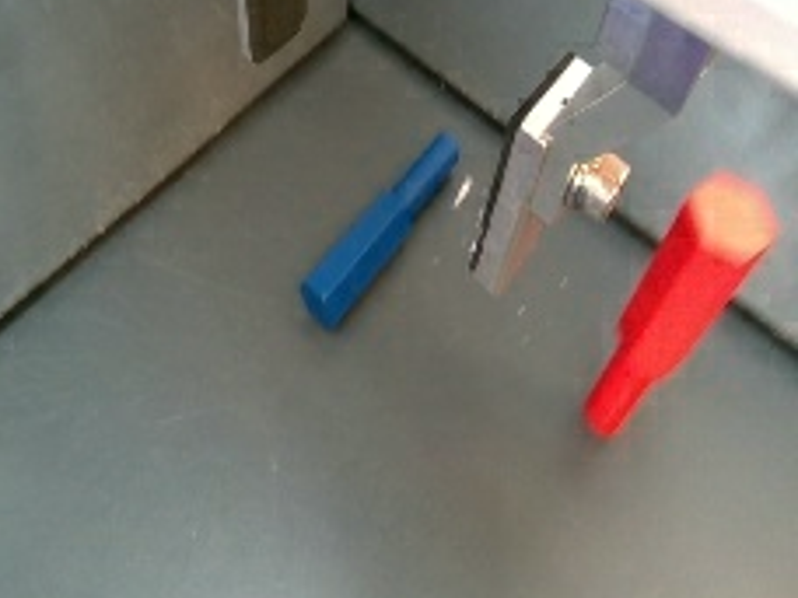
Operator: What's the distance from my viewpoint to the red peg?
Robot: 0.150 metres
Operator: wondering how long the red peg is
Robot: 0.099 metres
